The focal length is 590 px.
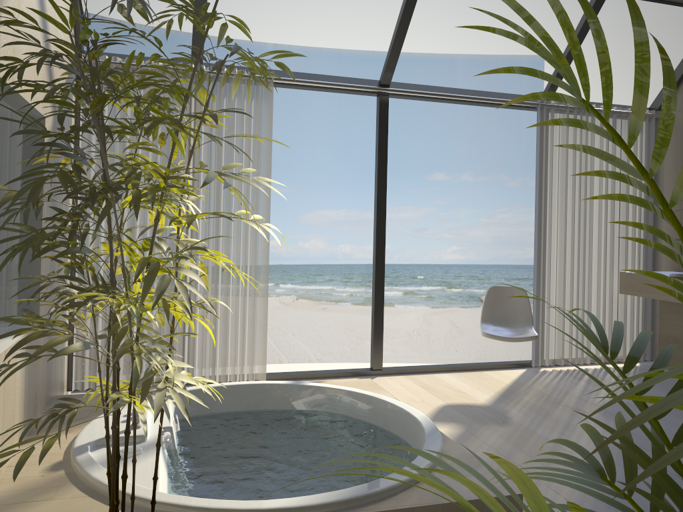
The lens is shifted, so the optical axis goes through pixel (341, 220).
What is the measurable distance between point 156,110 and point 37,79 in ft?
5.39

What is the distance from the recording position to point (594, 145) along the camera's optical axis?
4.69m

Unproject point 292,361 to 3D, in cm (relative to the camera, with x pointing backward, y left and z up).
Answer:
(-1454, 121, -346)

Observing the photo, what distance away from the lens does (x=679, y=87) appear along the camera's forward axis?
483cm

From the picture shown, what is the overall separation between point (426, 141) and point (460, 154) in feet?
3.04

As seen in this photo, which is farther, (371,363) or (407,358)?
(407,358)

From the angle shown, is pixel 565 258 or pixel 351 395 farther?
pixel 565 258

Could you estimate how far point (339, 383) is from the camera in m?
3.59

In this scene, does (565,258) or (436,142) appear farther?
(436,142)

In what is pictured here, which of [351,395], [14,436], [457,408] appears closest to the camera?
[14,436]

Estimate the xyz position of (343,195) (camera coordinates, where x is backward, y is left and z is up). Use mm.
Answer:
(-14775, -58, 641)

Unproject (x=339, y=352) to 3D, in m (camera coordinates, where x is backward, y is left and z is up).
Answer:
(-14.73, 0.06, -3.29)

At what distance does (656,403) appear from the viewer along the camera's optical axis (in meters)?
0.29

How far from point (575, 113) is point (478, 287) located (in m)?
10.7

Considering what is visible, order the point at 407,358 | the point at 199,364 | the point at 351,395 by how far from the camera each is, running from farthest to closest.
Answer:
1. the point at 407,358
2. the point at 199,364
3. the point at 351,395

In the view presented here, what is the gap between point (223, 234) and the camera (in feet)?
12.8

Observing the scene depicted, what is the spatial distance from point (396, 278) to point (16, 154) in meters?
12.8

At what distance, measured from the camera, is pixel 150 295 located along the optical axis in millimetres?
1298

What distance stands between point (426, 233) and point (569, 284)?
10285 millimetres

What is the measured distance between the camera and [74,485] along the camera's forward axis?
6.95ft

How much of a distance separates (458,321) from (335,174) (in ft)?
15.8

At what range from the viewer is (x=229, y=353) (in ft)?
12.7

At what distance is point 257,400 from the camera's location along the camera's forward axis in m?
3.38
